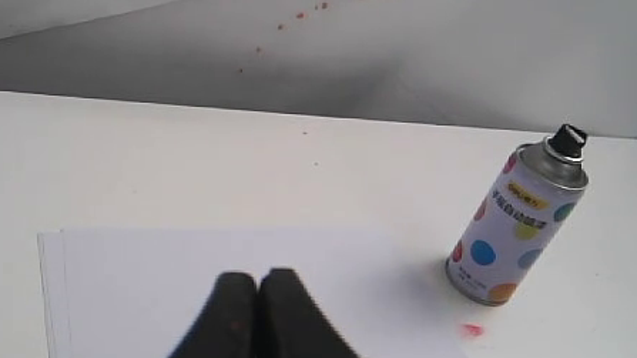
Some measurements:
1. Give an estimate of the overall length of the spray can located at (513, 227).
16.8 centimeters.
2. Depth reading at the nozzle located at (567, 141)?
54.5 centimeters.
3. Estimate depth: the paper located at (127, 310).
50.3 centimeters.
